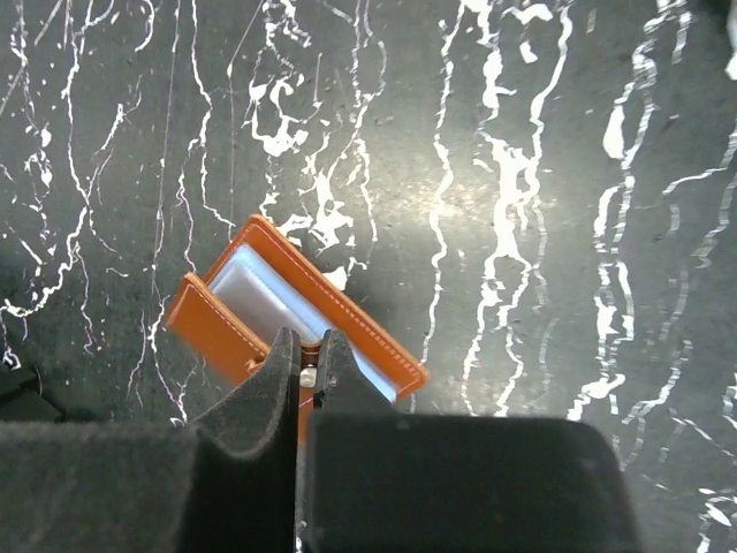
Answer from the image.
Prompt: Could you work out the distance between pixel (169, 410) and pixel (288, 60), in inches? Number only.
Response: 8.3

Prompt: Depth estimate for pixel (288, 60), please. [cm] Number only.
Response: 27.1

